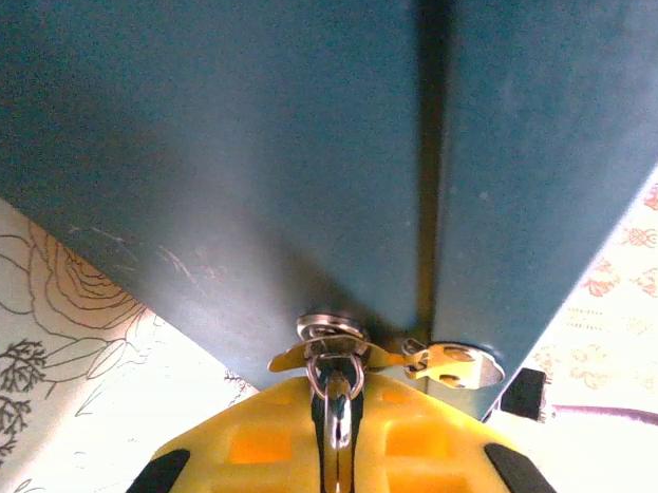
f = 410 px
**Depth check: which is nearer the camera, the point at (81,470) or the point at (589,398)?**
point at (81,470)

**Checking: how far is the point at (32,216) from my camera right now, in mm? Number only.**
68

**Based on this photo, what's the distance between the point at (127,378) and the point at (110,461), in mm? Number only.**
19

